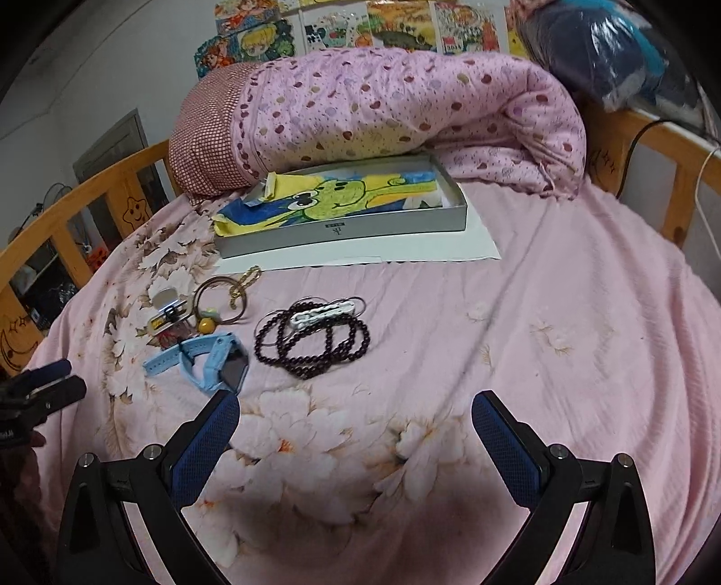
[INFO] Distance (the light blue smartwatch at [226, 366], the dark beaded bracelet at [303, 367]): 6.2 centimetres
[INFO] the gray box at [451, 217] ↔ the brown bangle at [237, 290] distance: 26.9 centimetres
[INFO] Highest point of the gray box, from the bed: 3.6 centimetres
